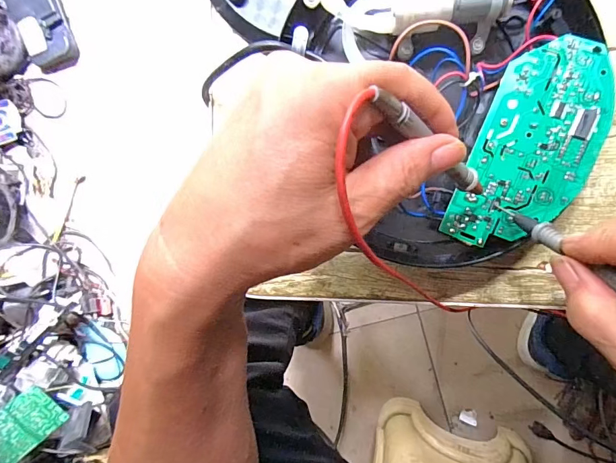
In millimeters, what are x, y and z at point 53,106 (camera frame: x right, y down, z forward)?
(-543, -266, 946)

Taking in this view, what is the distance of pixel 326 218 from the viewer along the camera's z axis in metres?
0.158

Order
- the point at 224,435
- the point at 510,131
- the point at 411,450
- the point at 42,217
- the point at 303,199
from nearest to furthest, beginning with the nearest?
the point at 303,199
the point at 224,435
the point at 510,131
the point at 411,450
the point at 42,217

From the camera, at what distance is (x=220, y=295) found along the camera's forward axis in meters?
0.166

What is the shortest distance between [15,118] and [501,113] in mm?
1011

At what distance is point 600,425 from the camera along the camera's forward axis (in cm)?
66.8

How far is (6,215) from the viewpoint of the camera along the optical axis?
88.6cm

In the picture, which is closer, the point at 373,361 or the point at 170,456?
the point at 170,456

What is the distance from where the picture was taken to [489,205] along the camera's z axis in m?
0.264

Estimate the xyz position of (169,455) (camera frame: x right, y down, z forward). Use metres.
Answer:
(-0.068, 0.113, 0.201)

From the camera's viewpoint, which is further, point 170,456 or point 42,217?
point 42,217

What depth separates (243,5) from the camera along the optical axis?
0.334m

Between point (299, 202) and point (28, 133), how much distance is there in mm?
1003

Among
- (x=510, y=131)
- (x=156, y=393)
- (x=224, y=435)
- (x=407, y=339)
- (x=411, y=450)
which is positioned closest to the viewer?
(x=156, y=393)

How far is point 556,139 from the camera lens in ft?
0.824

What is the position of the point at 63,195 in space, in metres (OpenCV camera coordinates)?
(-0.538, -0.076, 0.960)

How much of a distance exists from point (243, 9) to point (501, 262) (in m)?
0.283

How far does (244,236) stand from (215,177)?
0.024 meters

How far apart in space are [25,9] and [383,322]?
0.982m

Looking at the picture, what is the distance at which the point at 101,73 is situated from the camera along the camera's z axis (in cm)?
96.2

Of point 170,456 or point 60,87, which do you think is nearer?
point 170,456

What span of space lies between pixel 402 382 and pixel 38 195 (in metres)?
0.875

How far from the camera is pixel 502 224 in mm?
261
